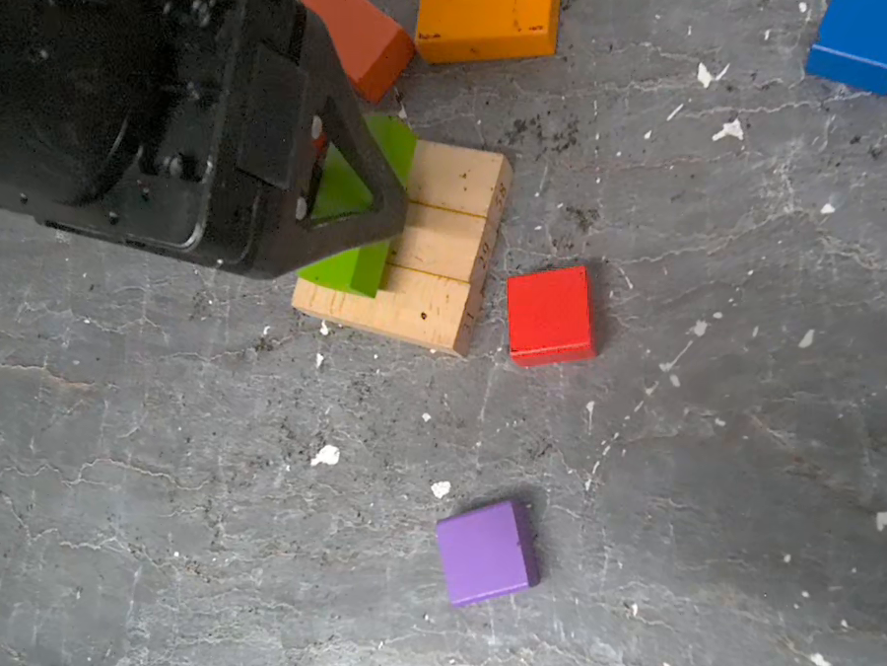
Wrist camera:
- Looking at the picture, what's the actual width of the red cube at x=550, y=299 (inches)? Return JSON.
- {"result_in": 1.2}
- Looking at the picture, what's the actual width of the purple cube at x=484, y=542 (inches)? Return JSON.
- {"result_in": 1.3}
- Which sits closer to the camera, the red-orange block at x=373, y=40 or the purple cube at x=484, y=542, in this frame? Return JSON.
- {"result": "purple cube"}
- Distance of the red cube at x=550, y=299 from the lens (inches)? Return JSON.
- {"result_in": 9.5}
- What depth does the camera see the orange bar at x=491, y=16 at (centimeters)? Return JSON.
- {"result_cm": 26.8}
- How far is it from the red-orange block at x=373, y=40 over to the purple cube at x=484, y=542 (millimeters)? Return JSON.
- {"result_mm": 201}
